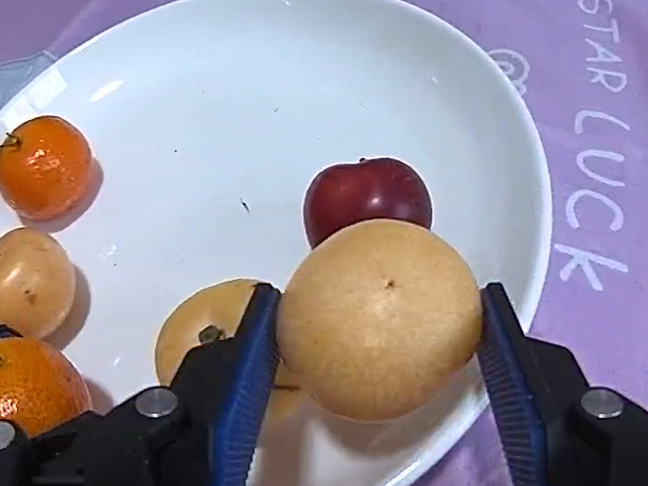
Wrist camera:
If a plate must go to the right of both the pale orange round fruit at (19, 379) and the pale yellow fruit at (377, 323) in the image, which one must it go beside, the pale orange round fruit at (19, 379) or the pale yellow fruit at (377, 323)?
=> the pale yellow fruit
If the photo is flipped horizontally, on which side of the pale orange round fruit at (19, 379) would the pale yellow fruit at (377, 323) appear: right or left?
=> left
